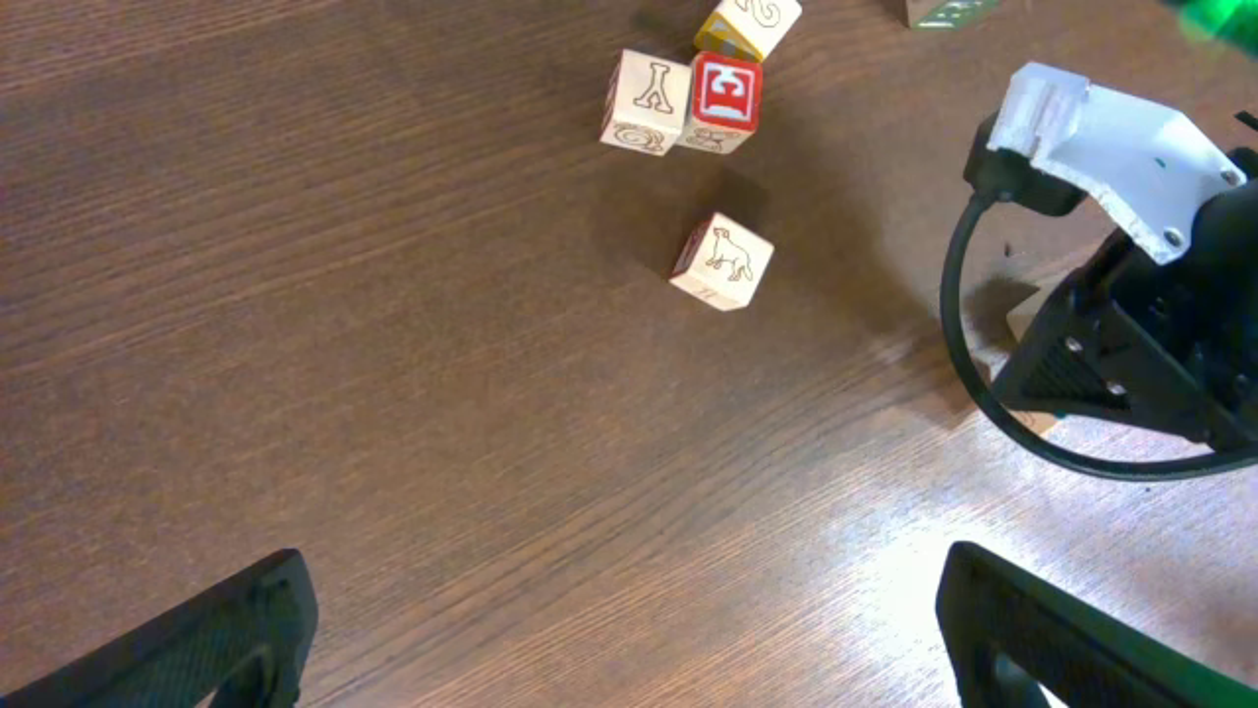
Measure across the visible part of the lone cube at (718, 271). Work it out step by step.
True span ≈ 3.6 cm
Opposite edges: (702, 300), (744, 226)
Span in the image = √((744 - 702)² + (300 - 226)²) = 85 px
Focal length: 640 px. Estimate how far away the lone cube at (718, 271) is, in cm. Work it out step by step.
Distance = focal length · true span / span in the image = 640 · 3.6 / 85 = 27.1 cm
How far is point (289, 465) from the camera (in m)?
0.257
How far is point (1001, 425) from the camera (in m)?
0.297
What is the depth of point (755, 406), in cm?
30.3
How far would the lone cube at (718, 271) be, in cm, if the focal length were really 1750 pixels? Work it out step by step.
Distance = focal length · true span / span in the image = 1750 · 3.6 / 85 = 74.1 cm
